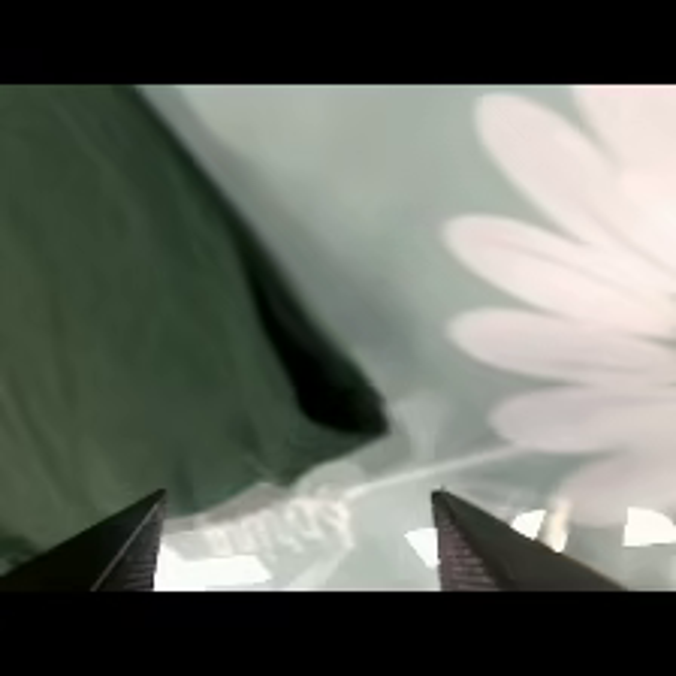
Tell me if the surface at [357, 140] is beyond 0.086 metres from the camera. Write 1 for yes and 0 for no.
1
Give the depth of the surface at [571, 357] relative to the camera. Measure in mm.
Around 140 millimetres.
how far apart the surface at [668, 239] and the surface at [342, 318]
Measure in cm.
Around 7.7 centimetres.
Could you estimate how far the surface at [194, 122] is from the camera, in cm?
Around 16.8 centimetres.
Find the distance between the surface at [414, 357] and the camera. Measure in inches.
Around 6.6 inches.
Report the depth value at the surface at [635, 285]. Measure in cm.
Around 12.4 centimetres.
